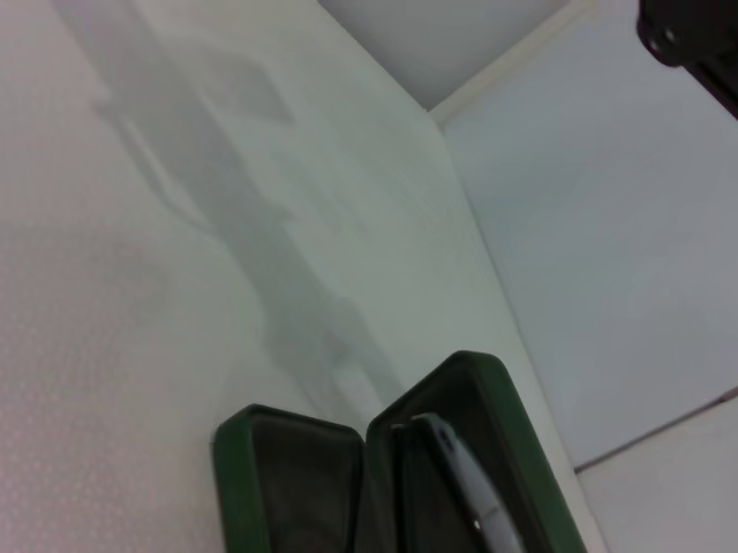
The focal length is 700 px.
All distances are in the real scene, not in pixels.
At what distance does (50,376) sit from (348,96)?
1.193ft

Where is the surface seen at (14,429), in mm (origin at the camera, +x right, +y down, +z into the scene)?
(-83, 35, 162)

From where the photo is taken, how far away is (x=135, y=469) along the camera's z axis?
18.3cm

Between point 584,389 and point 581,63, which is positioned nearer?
point 584,389

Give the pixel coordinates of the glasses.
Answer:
(456,479)

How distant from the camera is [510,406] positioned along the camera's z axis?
212 mm

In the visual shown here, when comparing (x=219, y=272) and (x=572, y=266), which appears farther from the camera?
(x=572, y=266)

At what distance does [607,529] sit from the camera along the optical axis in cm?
42.6

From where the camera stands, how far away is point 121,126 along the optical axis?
0.256 metres

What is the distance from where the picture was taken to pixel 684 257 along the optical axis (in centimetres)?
45.9

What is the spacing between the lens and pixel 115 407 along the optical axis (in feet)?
0.616

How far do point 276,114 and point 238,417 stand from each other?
21.1cm

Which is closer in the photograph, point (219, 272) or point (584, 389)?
point (219, 272)

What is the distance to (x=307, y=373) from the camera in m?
0.268

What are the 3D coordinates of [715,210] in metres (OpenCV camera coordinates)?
(0.220, -0.045, 0.458)

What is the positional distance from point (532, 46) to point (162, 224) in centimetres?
46.1

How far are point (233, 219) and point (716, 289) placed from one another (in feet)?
1.025

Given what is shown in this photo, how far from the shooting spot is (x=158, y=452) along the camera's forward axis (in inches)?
7.54
